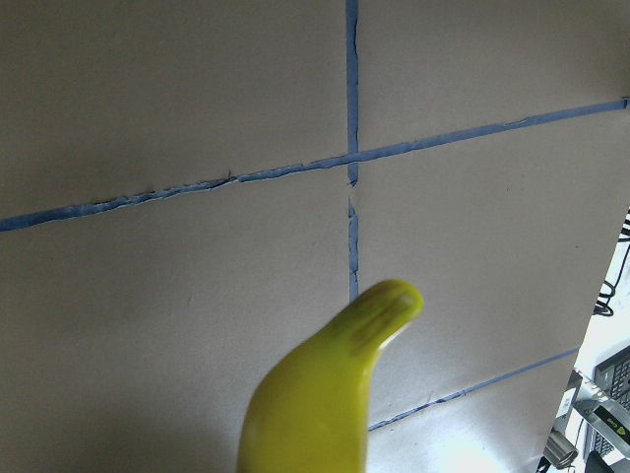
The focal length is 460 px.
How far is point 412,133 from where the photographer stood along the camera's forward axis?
0.418m

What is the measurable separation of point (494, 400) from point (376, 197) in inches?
17.79

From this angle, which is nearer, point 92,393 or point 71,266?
point 71,266

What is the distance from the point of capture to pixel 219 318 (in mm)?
435

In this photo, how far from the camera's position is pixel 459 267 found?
53.0cm

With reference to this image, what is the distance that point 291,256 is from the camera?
43.3 cm

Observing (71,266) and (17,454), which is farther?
(17,454)

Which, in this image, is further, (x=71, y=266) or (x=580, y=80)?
(x=580, y=80)

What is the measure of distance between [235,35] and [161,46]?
5.1 centimetres

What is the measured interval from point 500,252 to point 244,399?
34.0cm

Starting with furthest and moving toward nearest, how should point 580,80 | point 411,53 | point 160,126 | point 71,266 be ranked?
1. point 580,80
2. point 411,53
3. point 71,266
4. point 160,126

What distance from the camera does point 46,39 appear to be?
282 millimetres

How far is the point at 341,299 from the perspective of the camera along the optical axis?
19.02 inches

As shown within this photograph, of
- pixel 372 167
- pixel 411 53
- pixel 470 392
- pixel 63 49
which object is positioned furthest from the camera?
pixel 470 392

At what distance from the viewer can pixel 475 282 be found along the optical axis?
0.553 m

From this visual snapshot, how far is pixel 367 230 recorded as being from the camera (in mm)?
452

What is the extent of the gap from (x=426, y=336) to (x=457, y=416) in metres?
0.202

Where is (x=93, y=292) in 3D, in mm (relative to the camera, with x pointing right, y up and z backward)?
(-182, -43, -374)

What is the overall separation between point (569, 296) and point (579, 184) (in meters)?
0.187

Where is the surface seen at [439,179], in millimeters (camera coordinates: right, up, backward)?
(123, 59, -456)

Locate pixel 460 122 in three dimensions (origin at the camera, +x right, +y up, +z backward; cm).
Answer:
(13.6, 11.0, -43.2)

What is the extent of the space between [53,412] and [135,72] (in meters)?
0.312

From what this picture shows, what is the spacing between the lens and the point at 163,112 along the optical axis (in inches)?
12.96
